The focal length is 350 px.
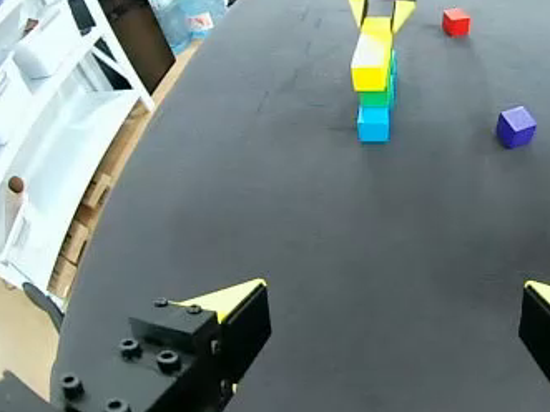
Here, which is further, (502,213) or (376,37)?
(376,37)

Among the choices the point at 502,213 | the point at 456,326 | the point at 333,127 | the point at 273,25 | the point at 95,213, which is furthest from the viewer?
the point at 95,213

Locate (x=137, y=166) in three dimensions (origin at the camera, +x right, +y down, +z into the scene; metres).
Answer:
(-0.196, -0.046, 0.461)

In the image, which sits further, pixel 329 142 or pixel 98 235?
pixel 98 235

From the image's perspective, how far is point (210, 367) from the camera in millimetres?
81

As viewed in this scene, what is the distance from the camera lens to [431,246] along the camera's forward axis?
28.5 centimetres

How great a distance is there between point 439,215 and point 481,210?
0.041 meters

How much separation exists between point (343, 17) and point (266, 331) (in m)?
0.535

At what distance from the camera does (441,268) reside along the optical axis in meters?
0.272

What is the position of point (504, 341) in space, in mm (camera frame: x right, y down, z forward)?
(171, 118, 222)

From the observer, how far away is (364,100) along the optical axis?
33.6 cm

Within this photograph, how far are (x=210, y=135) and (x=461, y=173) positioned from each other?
0.307 meters

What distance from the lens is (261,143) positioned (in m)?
0.409

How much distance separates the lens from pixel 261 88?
0.463m

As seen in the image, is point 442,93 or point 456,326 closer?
point 456,326

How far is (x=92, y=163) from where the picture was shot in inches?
60.38

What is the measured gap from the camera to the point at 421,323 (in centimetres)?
25.7

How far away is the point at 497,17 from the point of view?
411 mm

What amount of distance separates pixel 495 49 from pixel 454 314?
0.372m

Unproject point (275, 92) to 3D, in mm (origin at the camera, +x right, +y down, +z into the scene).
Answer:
(-5, -149, 450)

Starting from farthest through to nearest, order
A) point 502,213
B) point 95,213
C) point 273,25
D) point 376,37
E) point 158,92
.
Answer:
point 158,92, point 95,213, point 273,25, point 376,37, point 502,213

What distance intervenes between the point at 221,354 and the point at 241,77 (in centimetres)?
46.1

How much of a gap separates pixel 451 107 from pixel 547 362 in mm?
353
